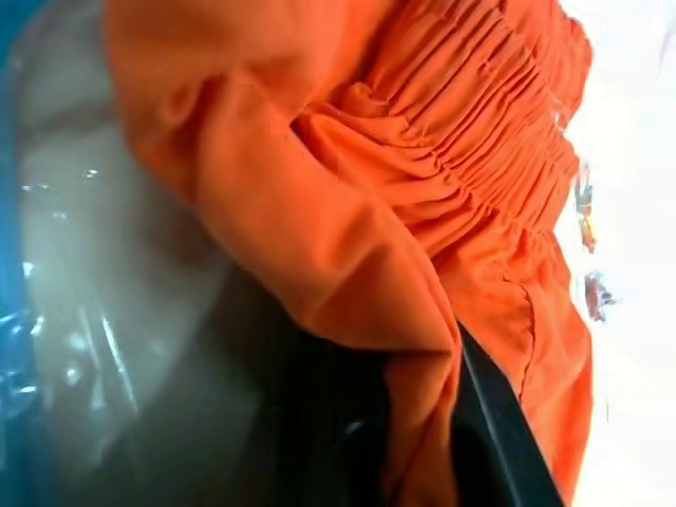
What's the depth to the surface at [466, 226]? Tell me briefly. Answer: I'd say 99 mm.
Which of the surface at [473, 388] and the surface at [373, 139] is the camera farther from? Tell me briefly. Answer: The farther one is the surface at [373, 139].
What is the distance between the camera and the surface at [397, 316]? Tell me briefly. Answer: Its depth is about 60 mm.
